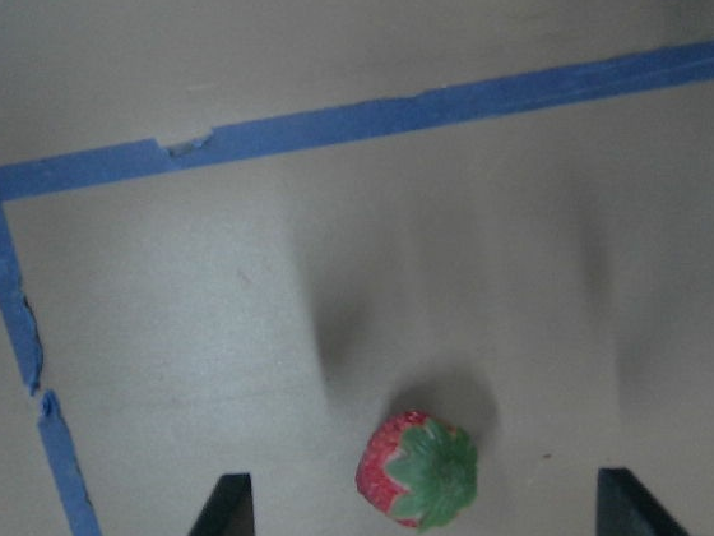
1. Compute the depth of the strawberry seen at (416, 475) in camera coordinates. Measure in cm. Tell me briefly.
The camera sees the strawberry seen at (416, 475) at a depth of 15.7 centimeters.
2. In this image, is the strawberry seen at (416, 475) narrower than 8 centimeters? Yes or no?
Yes.
